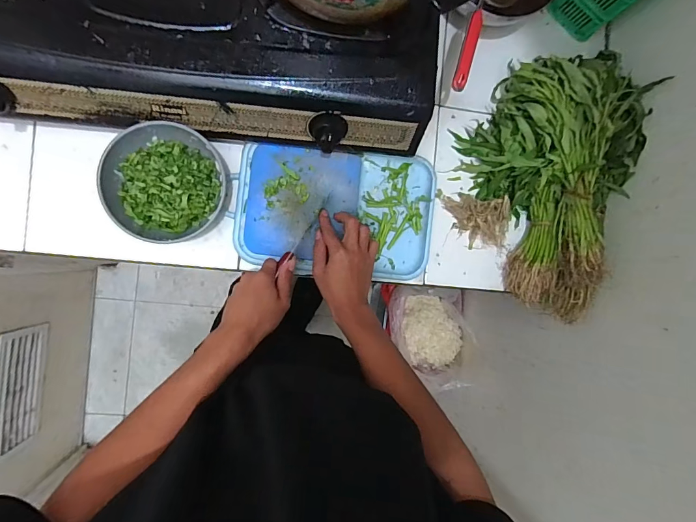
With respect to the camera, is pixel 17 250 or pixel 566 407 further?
pixel 566 407

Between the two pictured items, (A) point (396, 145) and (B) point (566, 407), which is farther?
(B) point (566, 407)

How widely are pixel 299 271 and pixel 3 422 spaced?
876 millimetres

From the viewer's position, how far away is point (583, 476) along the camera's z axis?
681 mm

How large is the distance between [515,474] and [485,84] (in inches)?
31.14

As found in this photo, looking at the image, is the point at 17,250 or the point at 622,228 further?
the point at 622,228

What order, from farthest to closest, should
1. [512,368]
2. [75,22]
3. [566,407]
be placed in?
[512,368]
[566,407]
[75,22]

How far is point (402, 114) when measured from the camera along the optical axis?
536 millimetres

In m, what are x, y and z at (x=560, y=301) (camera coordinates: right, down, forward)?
(0.354, 0.067, 0.655)

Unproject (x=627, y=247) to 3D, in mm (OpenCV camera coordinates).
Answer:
(442, -22, 621)

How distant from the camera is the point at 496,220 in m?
0.653

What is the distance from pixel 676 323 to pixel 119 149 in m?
0.785

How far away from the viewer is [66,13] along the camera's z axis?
460mm

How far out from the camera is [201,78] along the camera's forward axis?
0.489 meters

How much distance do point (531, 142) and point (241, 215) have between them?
45.3cm

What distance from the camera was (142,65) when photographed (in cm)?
47.5

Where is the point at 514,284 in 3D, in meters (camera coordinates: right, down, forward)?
(0.270, 0.037, 0.636)

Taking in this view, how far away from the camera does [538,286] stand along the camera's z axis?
2.014 ft

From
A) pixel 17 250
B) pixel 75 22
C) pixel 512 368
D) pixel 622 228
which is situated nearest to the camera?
pixel 75 22

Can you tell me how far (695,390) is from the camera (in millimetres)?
523

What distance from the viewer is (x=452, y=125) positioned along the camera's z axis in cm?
65.7

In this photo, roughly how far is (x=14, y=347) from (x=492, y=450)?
3.783 ft

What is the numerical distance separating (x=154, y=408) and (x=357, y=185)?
40.3cm
